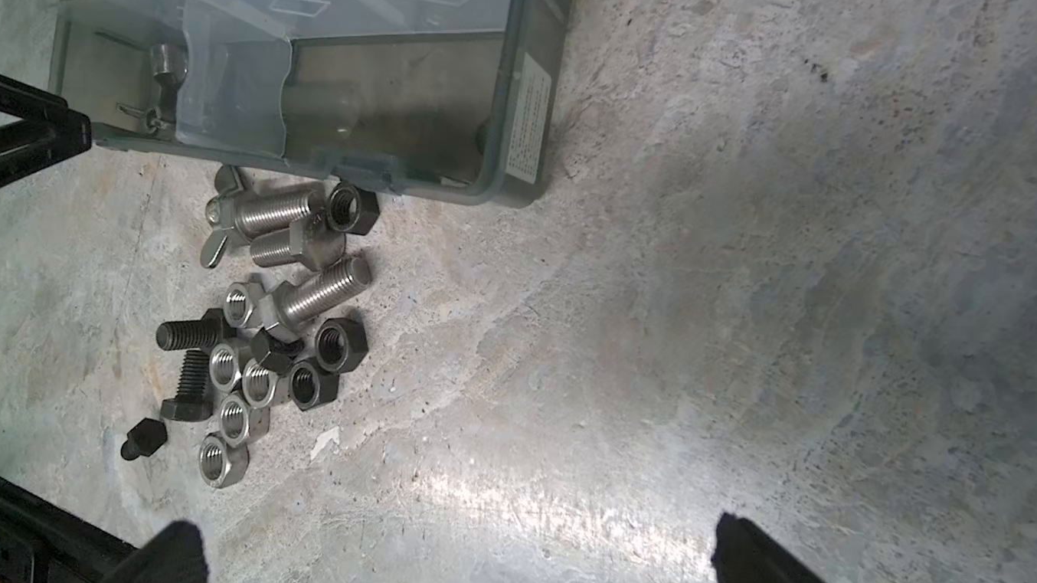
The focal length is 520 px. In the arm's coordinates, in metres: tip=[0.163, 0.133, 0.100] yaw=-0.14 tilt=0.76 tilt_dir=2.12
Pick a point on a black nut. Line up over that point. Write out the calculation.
Black nut: at (339, 345)
Spot straight below the gripper: (593, 435)
Offset right in the image: about -0.113 m
Offset up in the image: about 0.025 m
Image right, in the arm's axes = (cos(yaw), sin(yaw)) = (cos(-0.14), sin(-0.14)) = (0.990, -0.140)
Image up, in the arm's axes = (-sin(yaw), cos(yaw)) = (0.140, 0.990)
Move = offset right * image right + offset up * image up = -0.113 * (0.990, -0.140) + 0.025 * (0.140, 0.990) = (-0.108, 0.041) m
New position = tip + move = (0.163, 0.133) + (-0.108, 0.041) = (0.055, 0.174) m
Distance to move = sqrt((-0.108)^2 + 0.041^2) = 0.116 m
Lined up before the move (within 0.02 m)? 0.116 >= 0.02, so no
